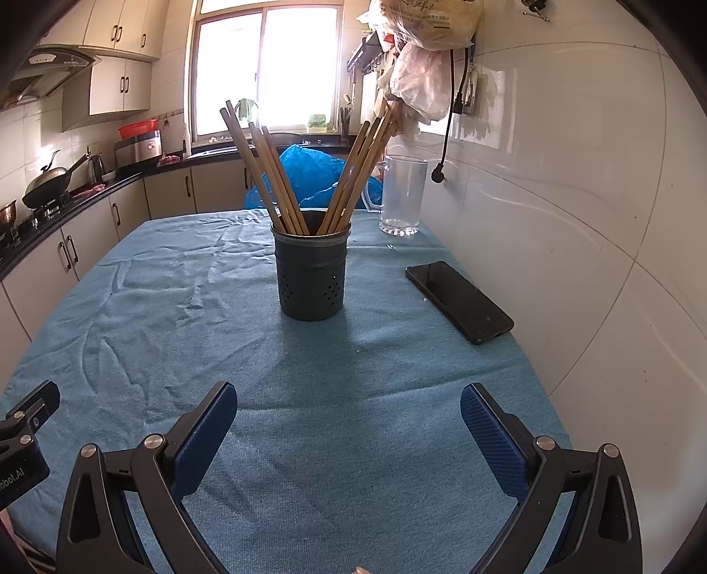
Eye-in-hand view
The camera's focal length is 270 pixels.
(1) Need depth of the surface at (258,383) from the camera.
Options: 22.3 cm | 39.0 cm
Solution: 22.3 cm
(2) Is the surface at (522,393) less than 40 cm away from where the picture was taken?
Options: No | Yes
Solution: Yes
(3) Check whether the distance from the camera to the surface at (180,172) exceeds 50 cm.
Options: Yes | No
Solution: Yes
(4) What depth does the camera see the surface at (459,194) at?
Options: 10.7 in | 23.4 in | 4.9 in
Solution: 23.4 in
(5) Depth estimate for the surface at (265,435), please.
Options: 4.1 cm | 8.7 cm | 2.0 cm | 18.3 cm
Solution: 18.3 cm
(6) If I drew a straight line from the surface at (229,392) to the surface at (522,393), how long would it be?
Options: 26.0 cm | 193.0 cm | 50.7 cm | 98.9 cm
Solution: 26.0 cm
